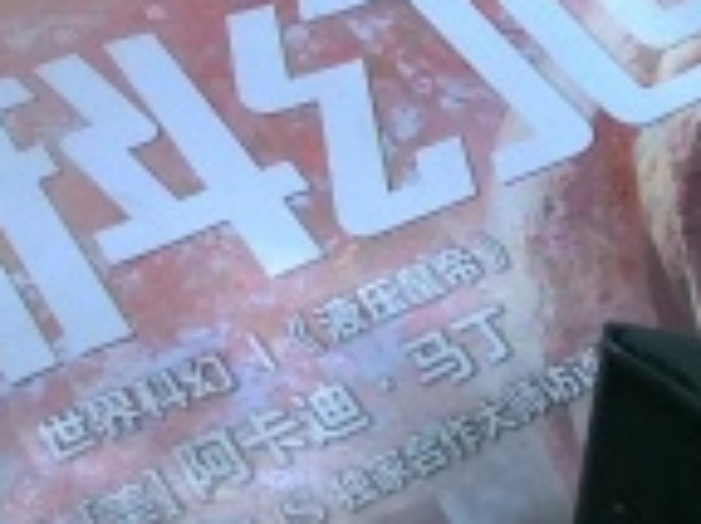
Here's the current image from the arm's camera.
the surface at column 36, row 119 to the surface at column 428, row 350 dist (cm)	5.6
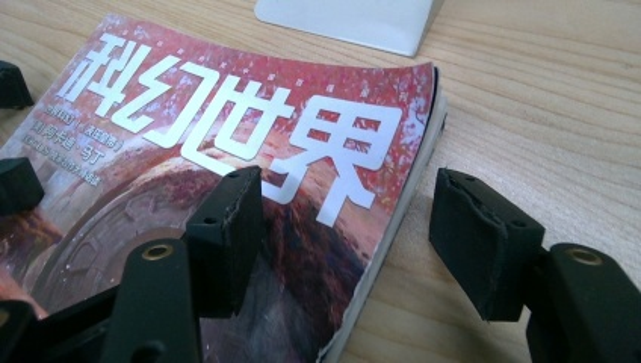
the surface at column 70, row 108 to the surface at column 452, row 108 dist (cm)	17.9
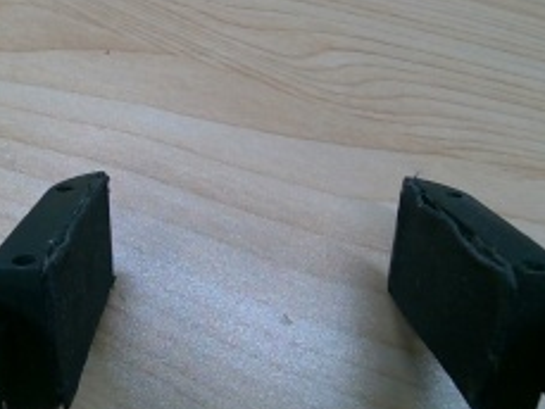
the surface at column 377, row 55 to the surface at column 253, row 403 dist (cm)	10.8
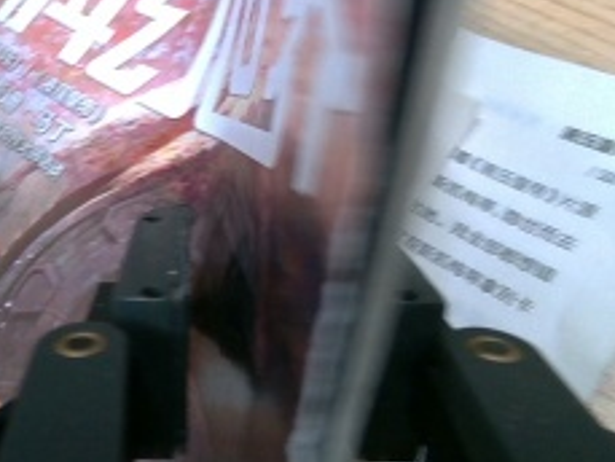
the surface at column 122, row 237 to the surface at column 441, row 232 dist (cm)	7.4
